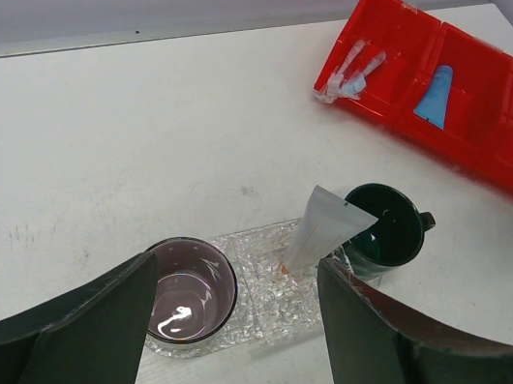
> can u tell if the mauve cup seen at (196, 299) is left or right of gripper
Left, I think.
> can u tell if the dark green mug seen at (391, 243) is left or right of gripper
Right, I think.
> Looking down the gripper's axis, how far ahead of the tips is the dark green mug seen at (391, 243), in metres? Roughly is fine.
That'd be 0.17m.
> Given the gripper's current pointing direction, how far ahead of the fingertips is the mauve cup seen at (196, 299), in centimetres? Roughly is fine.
Looks like 10cm.
